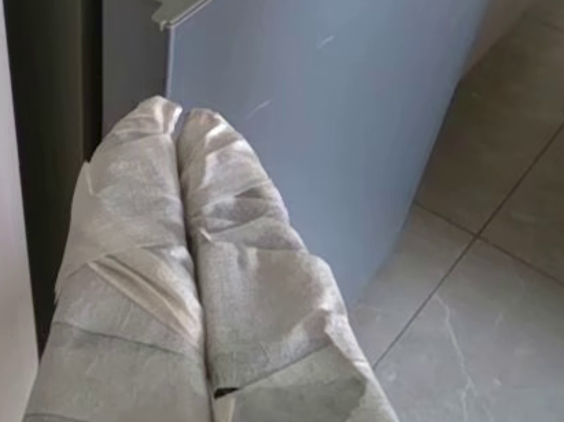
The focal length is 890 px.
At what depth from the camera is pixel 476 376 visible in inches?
49.81

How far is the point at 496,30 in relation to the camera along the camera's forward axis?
1.57m

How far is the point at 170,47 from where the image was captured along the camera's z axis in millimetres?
443

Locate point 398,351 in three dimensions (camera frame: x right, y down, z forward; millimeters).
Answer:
(149, 189, 1268)

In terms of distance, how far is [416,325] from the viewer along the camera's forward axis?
1.30 m

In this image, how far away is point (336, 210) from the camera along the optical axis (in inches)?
36.00

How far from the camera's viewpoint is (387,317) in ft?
4.27

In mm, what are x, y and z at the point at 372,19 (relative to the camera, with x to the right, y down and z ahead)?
(64, -144, 695)

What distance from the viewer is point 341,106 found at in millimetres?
741

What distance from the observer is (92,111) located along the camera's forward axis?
0.52 metres

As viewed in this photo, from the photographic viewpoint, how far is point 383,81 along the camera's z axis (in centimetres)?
81.8

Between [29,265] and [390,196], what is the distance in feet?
1.93

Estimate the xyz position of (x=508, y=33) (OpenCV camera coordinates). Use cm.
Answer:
(40.0, -32.6, 173.7)

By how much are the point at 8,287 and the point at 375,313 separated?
2.568ft
